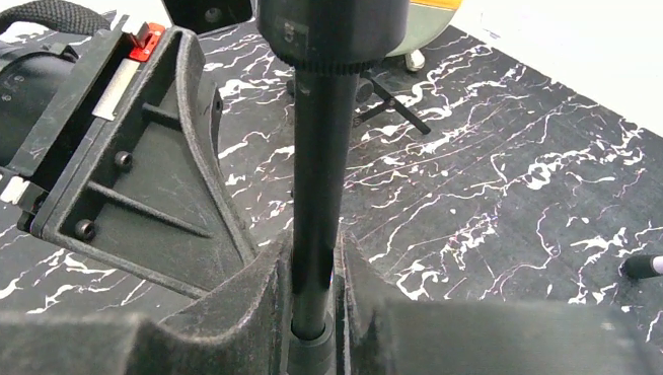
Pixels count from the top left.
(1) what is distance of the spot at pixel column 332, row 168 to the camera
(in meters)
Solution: 0.098
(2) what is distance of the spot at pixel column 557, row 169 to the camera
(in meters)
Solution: 0.449
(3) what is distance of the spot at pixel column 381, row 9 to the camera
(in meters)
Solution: 0.073
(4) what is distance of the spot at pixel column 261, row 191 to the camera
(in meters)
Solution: 0.406
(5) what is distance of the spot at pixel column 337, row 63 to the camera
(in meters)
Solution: 0.076
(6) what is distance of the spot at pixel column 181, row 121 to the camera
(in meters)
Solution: 0.175
